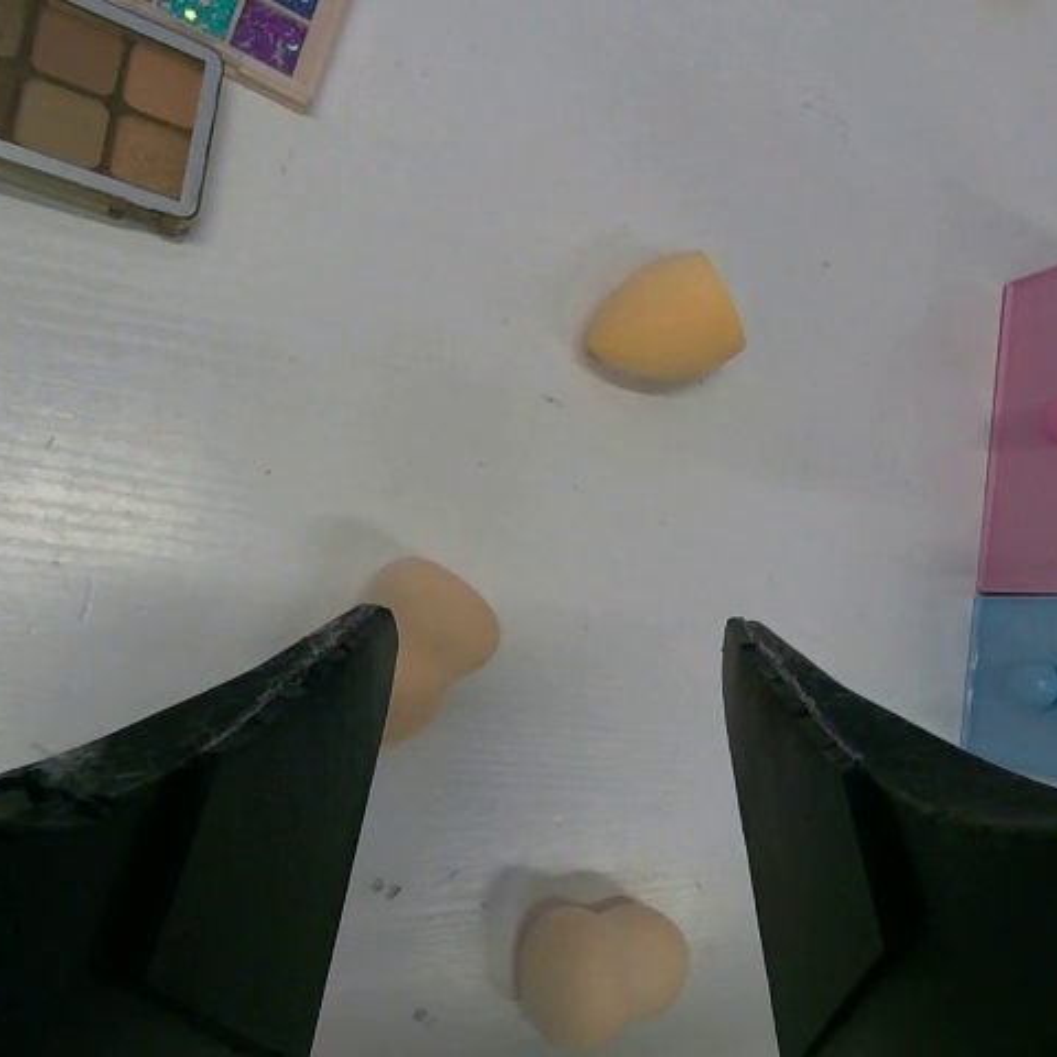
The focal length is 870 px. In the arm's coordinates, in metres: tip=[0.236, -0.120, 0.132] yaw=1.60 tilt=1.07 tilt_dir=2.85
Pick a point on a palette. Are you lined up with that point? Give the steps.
Palette: at (67, 100)
Spot straight below the gripper: (361, 628)
Error right in the picture: about -0.082 m
Error up in the picture: about 0.132 m
Picture right, in the arm's axes = (cos(yaw), sin(yaw)) = (cos(1.60), sin(1.60)) = (-0.029, 1.000)
Picture up, in the arm's axes = (-sin(yaw), cos(yaw)) = (-1.000, -0.029)
Move = error right * picture right + error up * picture up = -0.082 * (-0.029, 1.000) + 0.132 * (-1.000, -0.029) = (-0.130, -0.086) m
Goal = tip + move = (0.236, -0.120) + (-0.130, -0.086) = (0.106, -0.206) m
Distance to move = sqrt((-0.130)^2 + (-0.086)^2) = 0.156 m
Lined up (within 0.02 m)? 0.156 >= 0.02, so no
